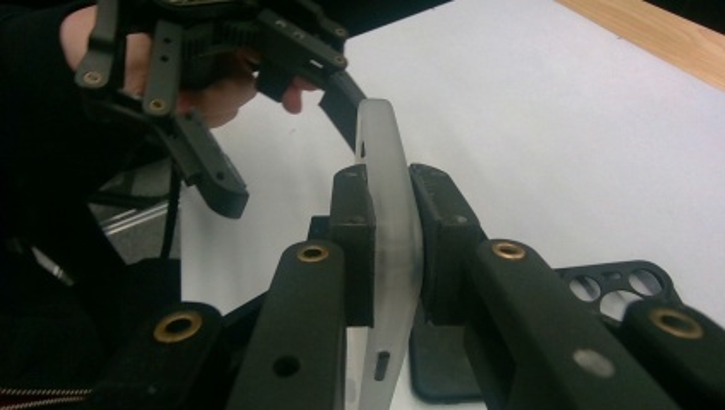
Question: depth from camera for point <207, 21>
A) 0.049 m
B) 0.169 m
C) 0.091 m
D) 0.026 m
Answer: B

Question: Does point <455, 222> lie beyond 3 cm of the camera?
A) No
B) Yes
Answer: B

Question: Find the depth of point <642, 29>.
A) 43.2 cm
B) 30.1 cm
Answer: A

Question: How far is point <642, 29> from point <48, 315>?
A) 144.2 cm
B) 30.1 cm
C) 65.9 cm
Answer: C

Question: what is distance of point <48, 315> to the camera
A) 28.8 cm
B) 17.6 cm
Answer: A

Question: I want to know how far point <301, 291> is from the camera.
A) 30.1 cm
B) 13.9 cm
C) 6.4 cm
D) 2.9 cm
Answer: C

